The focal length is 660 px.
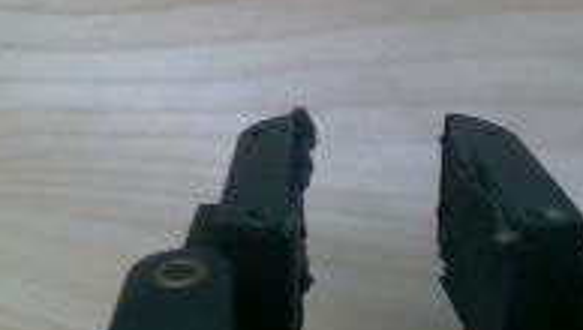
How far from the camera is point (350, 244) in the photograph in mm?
137

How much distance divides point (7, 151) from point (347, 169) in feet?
0.27

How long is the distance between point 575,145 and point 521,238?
7.1cm

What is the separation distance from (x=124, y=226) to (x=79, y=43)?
0.162 ft

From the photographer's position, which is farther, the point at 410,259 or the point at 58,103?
the point at 58,103

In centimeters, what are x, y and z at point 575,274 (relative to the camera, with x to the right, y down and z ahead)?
(3.2, 1.2, 7.3)

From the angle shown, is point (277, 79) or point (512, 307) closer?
point (512, 307)

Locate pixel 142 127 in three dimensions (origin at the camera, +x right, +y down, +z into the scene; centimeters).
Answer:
(-3.5, -0.9, 15.4)

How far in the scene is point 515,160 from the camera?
85 mm

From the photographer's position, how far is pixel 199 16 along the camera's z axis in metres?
0.16

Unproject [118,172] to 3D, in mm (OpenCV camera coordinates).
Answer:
(-40, 2, 153)

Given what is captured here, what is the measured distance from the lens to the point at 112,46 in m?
0.16

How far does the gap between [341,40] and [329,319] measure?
0.06m

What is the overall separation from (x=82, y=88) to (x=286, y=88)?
0.05 metres

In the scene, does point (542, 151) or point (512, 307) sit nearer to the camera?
point (512, 307)

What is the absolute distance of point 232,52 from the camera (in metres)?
0.15

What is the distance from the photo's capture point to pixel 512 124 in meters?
0.14

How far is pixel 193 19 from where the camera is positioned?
16.0 cm

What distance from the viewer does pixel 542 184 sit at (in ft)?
0.26

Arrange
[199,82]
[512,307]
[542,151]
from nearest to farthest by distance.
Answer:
[512,307], [542,151], [199,82]

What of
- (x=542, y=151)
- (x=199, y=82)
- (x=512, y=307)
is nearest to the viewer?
(x=512, y=307)

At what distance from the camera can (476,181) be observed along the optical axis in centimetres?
8.2

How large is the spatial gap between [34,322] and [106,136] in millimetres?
44
